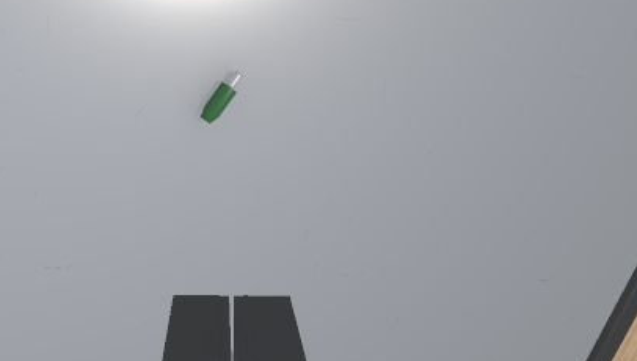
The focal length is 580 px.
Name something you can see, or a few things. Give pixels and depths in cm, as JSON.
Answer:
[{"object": "plug", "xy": [220, 99], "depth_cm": 36.6}]

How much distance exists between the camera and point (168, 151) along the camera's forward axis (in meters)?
0.375

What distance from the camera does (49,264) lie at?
0.366m

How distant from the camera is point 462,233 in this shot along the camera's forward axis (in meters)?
0.561

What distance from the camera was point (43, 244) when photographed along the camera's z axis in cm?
35.8

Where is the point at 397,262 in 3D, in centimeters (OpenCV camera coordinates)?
(6.4, 7.0, 53.6)

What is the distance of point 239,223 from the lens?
1.413ft

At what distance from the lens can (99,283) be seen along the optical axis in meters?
0.392

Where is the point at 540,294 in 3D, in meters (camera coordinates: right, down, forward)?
(0.220, 0.114, 0.665)

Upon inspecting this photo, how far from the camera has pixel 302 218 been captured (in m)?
0.459

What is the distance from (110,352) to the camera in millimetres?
422
